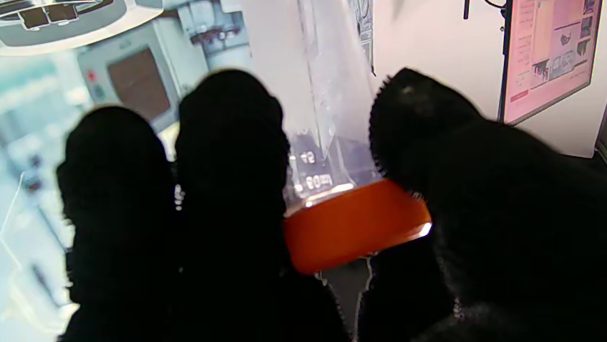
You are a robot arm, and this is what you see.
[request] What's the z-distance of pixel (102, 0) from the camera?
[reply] 0.81 meters
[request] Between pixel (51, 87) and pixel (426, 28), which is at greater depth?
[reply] Pixel (426, 28)
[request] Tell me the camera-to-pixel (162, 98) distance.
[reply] 1.00 meters
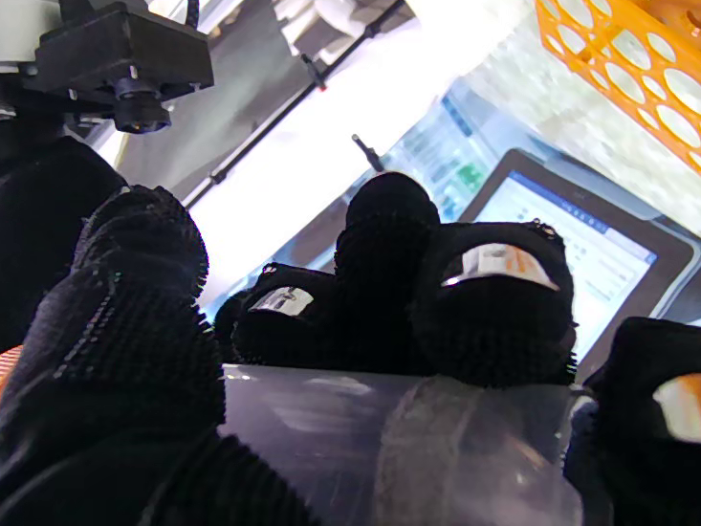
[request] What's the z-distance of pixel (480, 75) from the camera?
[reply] 0.84 meters
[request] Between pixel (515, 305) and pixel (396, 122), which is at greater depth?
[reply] Pixel (396, 122)
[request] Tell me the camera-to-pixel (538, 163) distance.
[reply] 0.93 meters
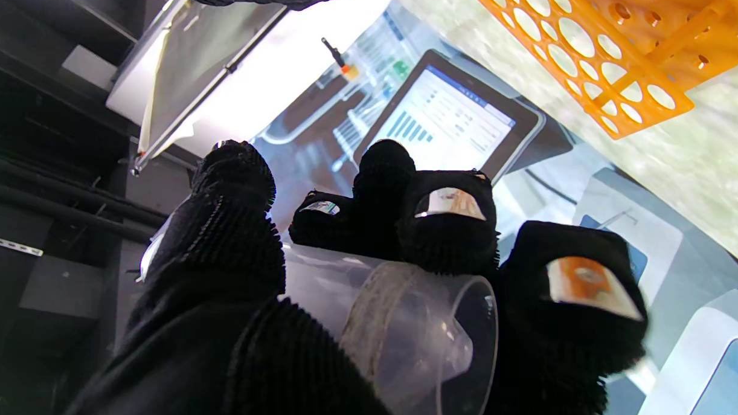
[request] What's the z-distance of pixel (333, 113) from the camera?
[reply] 1.03 meters
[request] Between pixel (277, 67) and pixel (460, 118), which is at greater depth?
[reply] Pixel (277, 67)
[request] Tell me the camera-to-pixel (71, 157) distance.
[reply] 2.66 meters
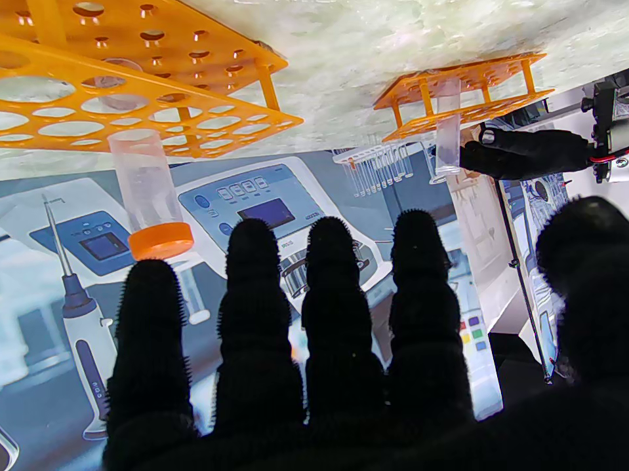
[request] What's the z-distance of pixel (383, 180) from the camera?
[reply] 1.22 meters
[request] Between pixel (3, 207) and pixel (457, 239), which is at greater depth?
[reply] Pixel (457, 239)
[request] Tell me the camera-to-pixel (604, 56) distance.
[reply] 0.55 meters
